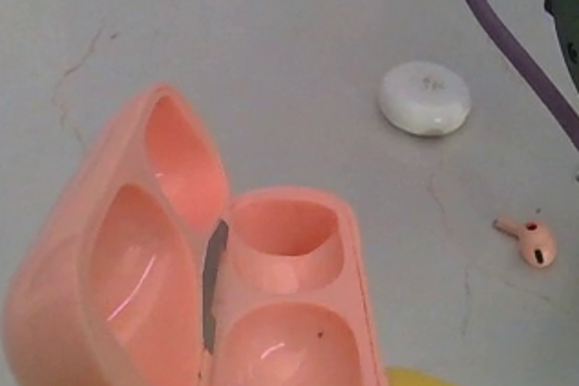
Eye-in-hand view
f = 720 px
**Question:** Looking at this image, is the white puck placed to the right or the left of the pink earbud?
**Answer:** left

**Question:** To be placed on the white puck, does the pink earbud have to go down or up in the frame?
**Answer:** up

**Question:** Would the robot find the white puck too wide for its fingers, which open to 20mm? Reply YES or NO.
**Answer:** YES

